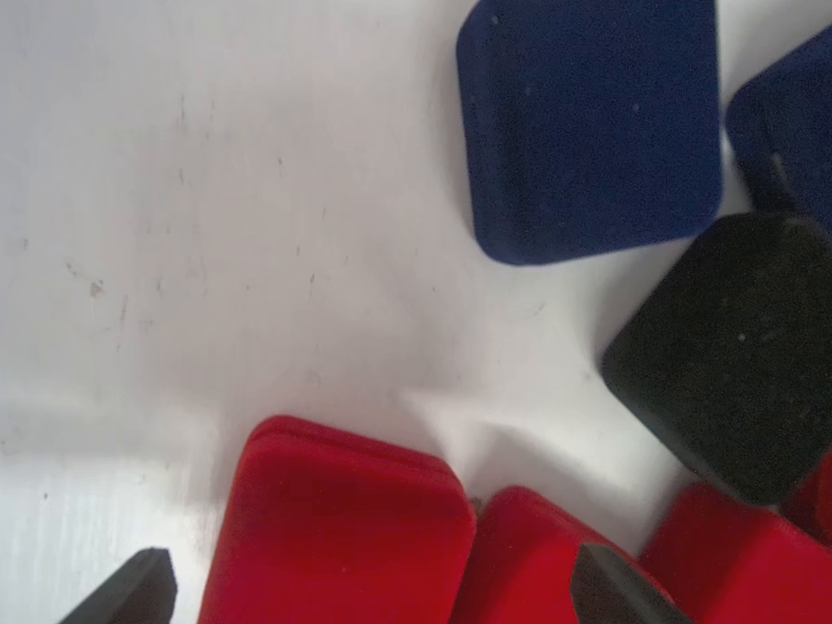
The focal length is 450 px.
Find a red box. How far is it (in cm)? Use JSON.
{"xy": [350, 516], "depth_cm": 10.7}
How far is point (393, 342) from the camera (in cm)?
12.7
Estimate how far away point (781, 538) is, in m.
0.128
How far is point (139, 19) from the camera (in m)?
0.109
